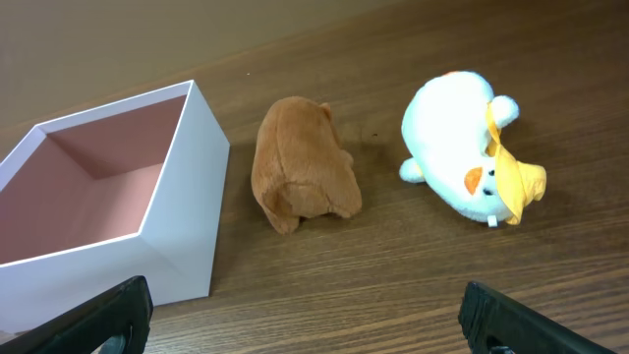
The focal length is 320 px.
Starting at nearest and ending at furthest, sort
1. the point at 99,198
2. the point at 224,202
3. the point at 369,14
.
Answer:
the point at 224,202 < the point at 99,198 < the point at 369,14

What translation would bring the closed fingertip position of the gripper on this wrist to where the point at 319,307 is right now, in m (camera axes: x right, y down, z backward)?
(0.006, 0.060, -0.136)

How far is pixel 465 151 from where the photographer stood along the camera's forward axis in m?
0.234

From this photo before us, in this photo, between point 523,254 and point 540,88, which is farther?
point 540,88

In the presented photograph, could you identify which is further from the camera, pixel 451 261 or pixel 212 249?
pixel 212 249

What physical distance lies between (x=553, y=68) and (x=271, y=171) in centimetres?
33.5

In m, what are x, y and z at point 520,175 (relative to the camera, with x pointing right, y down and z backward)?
(0.137, 0.000, -0.207)

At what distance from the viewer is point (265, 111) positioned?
42.4 cm

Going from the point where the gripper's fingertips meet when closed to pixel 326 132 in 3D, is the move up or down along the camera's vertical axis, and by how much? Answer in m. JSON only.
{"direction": "up", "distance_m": 0.069}

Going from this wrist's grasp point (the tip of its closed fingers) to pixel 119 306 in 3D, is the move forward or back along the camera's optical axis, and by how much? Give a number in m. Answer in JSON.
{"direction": "back", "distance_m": 0.017}

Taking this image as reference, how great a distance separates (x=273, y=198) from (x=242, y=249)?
0.067 m

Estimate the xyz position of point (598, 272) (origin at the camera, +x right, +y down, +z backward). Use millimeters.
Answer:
(183, 62, -202)

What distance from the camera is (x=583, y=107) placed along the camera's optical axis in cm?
29.8

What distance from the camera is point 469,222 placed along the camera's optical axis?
247mm

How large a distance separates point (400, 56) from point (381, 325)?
354 millimetres

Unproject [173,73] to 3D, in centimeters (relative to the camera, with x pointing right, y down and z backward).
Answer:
(-25.6, -19.0, -58.7)

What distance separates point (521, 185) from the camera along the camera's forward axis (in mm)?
204

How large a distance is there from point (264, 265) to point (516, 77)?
0.334 metres

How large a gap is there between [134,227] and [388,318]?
0.881 feet

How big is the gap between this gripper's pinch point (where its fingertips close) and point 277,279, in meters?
0.168

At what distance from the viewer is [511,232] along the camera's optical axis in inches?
9.18

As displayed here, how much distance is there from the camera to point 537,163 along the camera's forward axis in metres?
0.268

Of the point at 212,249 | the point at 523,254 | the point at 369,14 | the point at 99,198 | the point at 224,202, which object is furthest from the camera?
the point at 369,14

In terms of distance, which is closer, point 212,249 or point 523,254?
point 523,254

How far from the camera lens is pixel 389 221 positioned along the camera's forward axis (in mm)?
265

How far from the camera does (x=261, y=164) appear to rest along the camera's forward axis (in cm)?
24.3
